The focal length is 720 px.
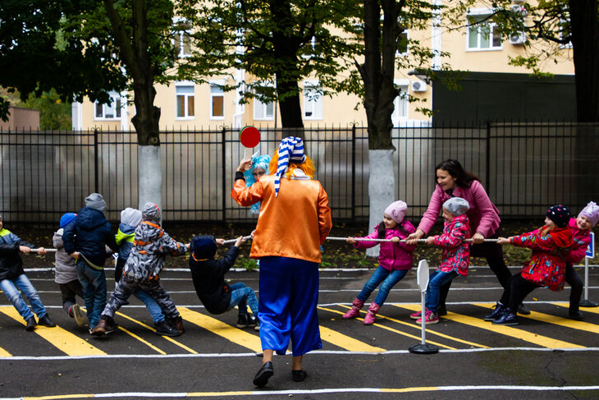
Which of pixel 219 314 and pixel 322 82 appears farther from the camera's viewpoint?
pixel 322 82

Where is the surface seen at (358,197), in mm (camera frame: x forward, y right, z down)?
(17414, 1442, -60)

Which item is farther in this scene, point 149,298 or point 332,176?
point 332,176

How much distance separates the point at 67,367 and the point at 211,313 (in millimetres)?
1997

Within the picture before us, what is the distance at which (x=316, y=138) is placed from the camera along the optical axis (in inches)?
697

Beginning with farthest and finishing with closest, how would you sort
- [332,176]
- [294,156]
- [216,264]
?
[332,176], [216,264], [294,156]

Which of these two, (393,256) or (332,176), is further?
(332,176)

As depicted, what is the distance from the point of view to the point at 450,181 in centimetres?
839

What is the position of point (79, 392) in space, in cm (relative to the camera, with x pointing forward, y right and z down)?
(596, -184, 160)

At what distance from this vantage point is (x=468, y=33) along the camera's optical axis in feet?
109

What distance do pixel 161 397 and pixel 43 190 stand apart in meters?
12.9

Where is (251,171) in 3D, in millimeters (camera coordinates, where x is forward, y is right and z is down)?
(10272, -688, -412)

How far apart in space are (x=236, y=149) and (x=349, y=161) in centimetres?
273

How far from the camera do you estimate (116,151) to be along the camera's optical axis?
17.4 metres

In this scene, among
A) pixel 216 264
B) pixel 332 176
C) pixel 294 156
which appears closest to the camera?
pixel 294 156

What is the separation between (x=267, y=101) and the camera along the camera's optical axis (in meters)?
18.1

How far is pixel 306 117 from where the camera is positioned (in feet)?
116

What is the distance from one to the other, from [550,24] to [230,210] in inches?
434

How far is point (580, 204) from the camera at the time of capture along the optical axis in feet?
58.5

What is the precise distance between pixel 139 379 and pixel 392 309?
13.1ft

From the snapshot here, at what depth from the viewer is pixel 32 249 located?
8.12 metres

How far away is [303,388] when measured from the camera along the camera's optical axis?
19.9ft

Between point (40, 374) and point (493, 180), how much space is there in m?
13.4
